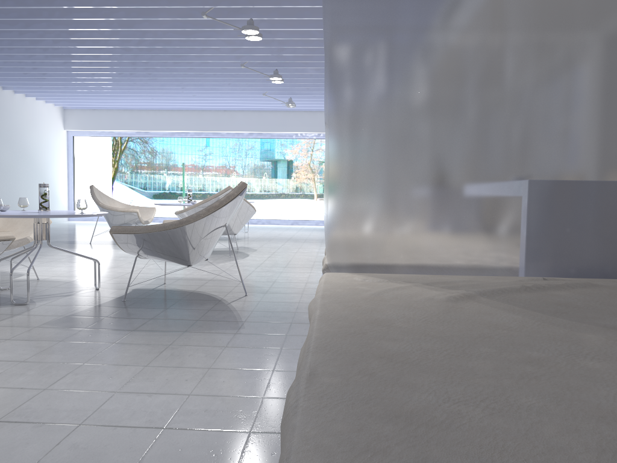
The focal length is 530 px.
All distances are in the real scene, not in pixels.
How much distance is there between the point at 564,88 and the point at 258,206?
1161 centimetres

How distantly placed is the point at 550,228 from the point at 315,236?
6714 millimetres

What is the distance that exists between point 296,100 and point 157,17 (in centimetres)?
501

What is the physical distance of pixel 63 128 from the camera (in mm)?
11681

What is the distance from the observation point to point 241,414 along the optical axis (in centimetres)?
164

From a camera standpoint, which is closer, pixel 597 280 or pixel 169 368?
pixel 597 280

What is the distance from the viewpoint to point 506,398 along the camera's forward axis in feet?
2.38

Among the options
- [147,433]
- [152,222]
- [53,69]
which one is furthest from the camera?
[152,222]

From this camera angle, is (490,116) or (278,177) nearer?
(490,116)

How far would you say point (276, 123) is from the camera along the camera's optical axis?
37.5 ft

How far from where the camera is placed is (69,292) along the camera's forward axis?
3559 mm

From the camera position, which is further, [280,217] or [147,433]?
[280,217]

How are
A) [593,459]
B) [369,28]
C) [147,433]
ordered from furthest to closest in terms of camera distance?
1. [369,28]
2. [147,433]
3. [593,459]

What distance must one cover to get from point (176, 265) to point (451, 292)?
3.86m

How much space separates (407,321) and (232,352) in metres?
1.25

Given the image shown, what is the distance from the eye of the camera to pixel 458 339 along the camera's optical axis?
1.05 m

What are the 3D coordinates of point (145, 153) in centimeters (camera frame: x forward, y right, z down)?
(1344, -410, -196)

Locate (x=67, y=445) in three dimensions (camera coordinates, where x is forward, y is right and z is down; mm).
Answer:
(1427, -644, 570)

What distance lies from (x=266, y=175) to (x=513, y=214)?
452 inches

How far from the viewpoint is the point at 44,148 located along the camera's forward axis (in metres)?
10.9

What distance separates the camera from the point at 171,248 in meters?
3.26

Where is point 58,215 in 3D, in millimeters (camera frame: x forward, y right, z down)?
(3149, -1472, -94)

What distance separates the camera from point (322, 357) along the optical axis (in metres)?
0.92
